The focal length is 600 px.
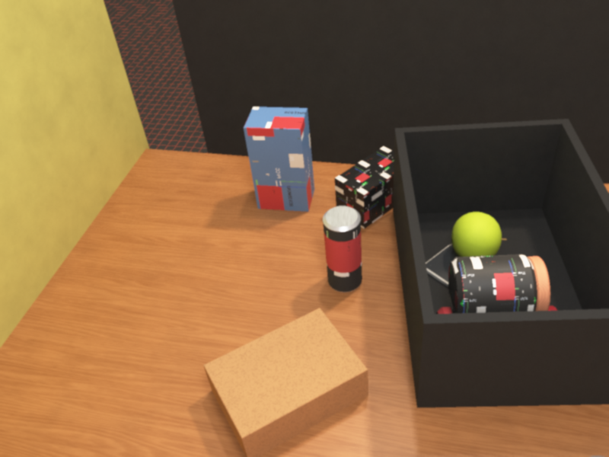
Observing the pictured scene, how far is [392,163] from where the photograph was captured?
101.5 cm

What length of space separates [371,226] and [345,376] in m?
0.34

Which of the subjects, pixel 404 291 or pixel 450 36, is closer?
pixel 404 291

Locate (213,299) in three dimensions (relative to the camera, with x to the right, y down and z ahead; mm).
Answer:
(-140, 110, 922)

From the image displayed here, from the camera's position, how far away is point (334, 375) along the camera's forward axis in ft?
2.41

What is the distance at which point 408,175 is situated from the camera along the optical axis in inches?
32.85

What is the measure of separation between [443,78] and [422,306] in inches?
30.91

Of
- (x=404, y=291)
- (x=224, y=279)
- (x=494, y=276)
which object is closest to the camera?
(x=494, y=276)

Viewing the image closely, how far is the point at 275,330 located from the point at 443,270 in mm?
285

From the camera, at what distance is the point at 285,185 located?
1023 millimetres

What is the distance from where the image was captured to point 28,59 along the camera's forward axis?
2.897 feet

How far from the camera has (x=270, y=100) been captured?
145.2 cm

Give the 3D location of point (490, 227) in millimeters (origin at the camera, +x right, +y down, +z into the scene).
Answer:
(271, -2, 870)

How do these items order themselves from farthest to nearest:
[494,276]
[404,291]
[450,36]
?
1. [450,36]
2. [404,291]
3. [494,276]

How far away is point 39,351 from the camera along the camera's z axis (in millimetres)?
875

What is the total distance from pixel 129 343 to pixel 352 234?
1.186 ft

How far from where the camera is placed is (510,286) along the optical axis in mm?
710

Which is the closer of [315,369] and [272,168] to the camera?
[315,369]

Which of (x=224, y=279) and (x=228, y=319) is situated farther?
(x=224, y=279)

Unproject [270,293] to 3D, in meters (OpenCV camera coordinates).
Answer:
(-0.052, 0.100, 0.921)

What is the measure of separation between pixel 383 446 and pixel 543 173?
0.51 m

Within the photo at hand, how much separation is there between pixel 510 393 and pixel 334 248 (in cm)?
29.5

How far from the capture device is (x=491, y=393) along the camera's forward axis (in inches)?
28.78
